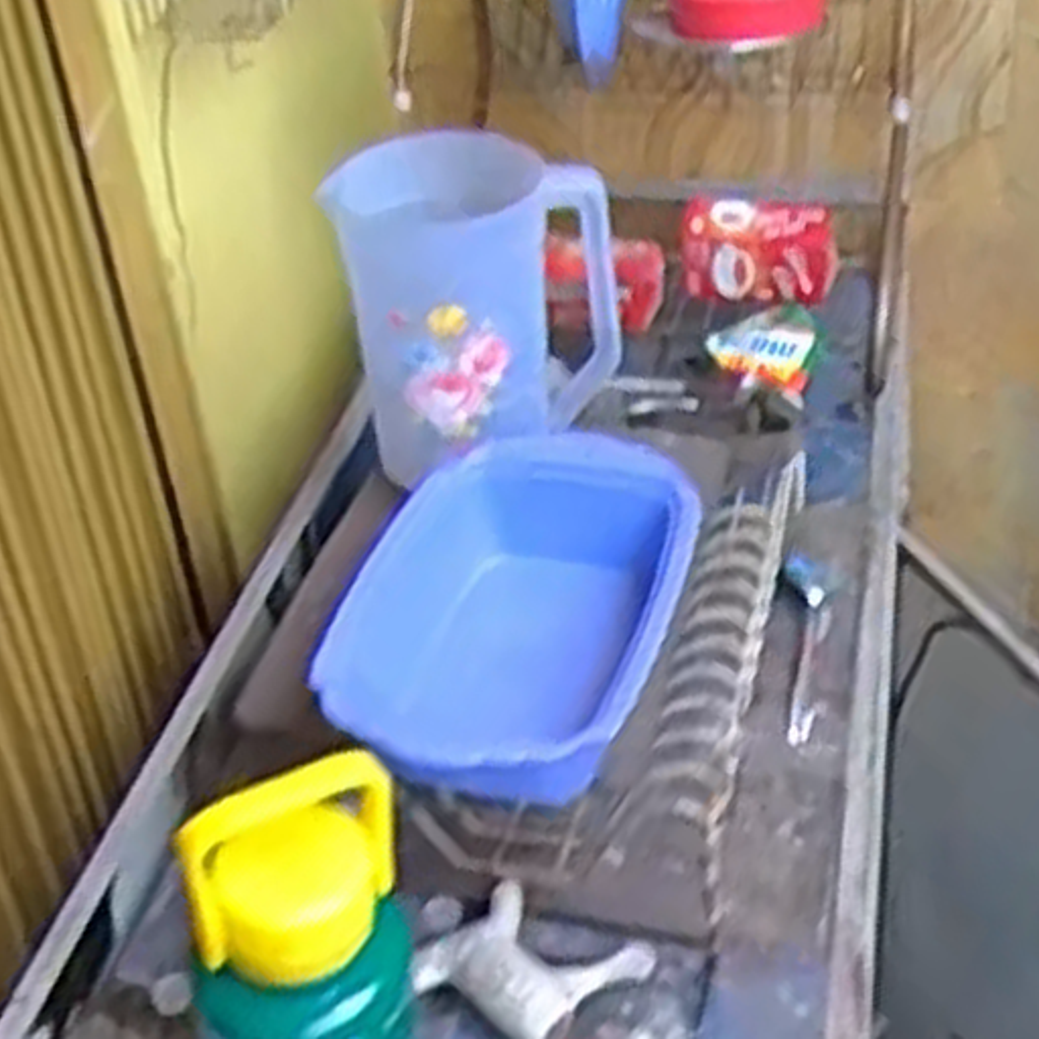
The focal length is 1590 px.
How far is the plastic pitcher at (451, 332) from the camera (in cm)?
103.2
